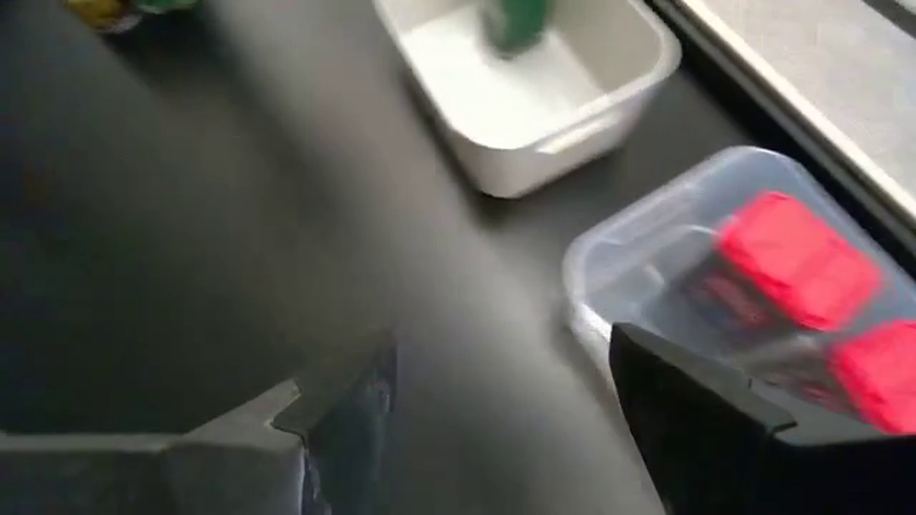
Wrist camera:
Aiming the end effector at the green-lidded jar @ (523, 26) requires, in the camera image, a move up.
To be level with the green-lidded jar @ (523, 26), the gripper must still advance 29.2 cm.
Measured against the claw, the green-lidded jar @ (523, 26) lies right.
The lateral move that lines the hand up with the red lid @ (812, 272) is 15.6 cm right.
